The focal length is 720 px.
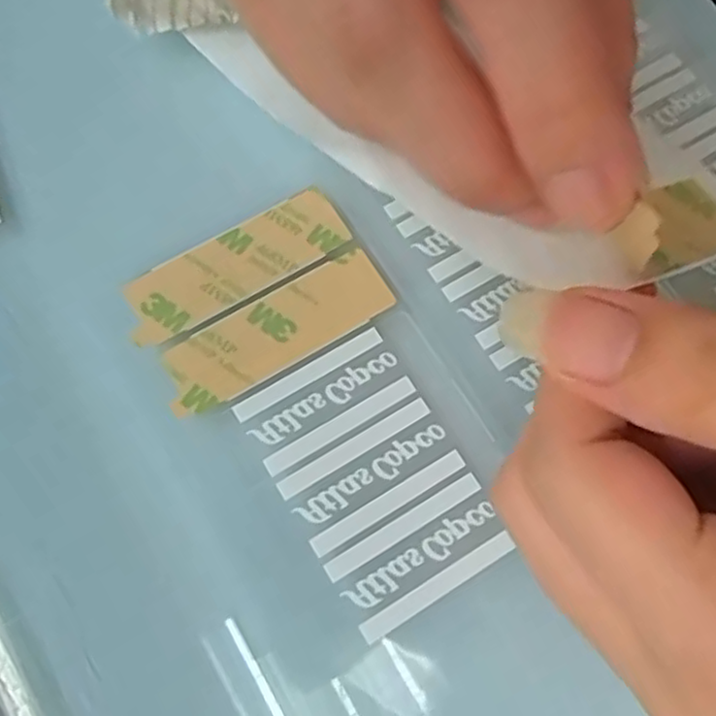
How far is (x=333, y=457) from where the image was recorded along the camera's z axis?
0.175m

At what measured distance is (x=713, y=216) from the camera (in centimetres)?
15.6

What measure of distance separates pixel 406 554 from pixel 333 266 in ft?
0.250

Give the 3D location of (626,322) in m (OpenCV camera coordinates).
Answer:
(0.041, -0.005, 0.110)

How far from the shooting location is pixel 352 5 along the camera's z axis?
102 millimetres

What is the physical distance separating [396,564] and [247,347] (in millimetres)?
65

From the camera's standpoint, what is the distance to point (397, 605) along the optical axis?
0.536ft

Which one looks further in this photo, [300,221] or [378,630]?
[300,221]

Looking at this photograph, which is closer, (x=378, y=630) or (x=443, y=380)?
(x=378, y=630)

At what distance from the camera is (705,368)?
4.09 inches

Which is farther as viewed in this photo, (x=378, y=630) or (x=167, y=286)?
(x=167, y=286)

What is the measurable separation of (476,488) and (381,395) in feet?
0.106

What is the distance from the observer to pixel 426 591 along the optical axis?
164mm

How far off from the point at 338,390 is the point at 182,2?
0.130 m

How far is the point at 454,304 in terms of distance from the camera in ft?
0.619

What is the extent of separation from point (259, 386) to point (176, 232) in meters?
0.063

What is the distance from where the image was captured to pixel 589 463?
11.8 cm

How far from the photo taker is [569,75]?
10.0 cm

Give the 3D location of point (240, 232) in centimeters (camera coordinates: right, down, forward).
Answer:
(-3.2, -3.4, 19.4)

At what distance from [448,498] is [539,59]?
0.104 metres

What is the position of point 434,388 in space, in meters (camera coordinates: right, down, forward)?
(0.019, 0.008, 0.181)
